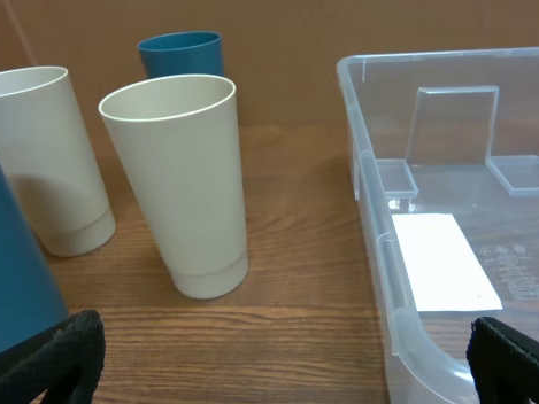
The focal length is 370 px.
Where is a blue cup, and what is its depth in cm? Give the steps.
Position in the image: (182, 53)
Endpoints: (141, 55), (221, 52)
Apparent size = √((221 - 141)² + (55 - 52)²) = 80 px
Real size ≈ 8.1 cm
Distance = focal length · real size / apparent size = 370 · 8.1 / 80 = 37.5 cm
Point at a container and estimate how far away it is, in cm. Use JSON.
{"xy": [474, 130], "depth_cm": 43.4}
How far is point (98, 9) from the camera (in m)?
0.527
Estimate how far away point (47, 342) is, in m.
0.074
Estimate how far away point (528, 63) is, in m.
0.399
